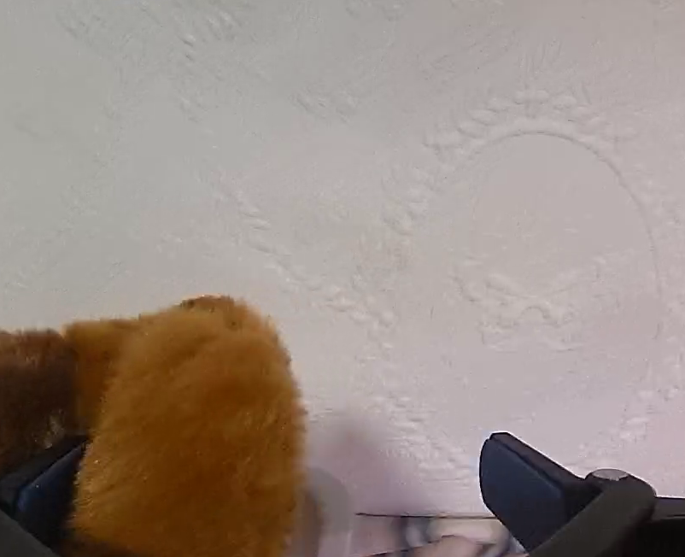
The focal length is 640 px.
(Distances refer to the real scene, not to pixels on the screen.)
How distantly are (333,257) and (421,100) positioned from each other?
8.7 centimetres

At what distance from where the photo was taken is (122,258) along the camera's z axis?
334mm

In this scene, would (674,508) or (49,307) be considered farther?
(49,307)

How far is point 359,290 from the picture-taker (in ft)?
1.032

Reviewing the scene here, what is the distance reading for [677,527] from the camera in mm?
79

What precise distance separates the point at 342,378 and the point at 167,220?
0.123m

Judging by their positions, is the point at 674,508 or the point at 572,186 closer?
the point at 674,508

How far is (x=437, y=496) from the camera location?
33.8cm

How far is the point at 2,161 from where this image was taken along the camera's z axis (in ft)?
1.101

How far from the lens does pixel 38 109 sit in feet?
1.069

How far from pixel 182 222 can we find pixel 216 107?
6.2 centimetres

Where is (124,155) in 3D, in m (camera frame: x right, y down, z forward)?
(-0.116, -0.066, 0.322)

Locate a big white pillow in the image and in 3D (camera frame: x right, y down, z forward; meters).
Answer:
(321, 75), at (-0.009, -0.097, 0.296)

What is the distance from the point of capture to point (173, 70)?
0.308 meters

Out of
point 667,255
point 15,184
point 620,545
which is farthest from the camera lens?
point 15,184

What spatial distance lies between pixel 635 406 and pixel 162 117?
287mm

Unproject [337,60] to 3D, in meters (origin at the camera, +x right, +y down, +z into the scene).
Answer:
(-0.001, -0.104, 0.294)

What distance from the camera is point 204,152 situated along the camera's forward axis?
0.314m
